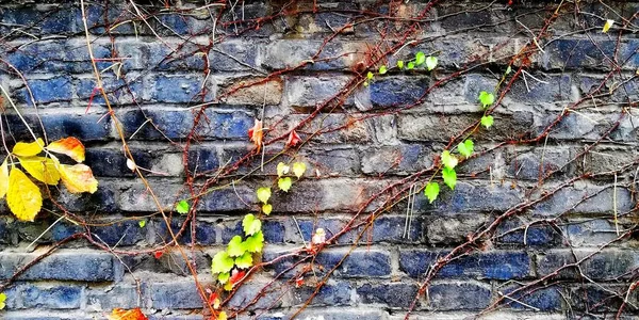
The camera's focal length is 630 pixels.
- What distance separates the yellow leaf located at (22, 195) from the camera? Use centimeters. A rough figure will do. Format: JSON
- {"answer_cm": 106}
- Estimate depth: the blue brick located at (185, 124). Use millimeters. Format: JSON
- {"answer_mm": 1109}
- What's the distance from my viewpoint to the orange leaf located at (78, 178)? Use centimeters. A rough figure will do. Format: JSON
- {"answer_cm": 108}
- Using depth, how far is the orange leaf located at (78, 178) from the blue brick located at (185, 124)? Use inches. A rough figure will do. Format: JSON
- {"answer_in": 8}
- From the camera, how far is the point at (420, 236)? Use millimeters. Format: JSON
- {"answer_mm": 1128}
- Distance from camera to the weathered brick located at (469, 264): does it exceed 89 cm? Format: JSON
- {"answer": true}
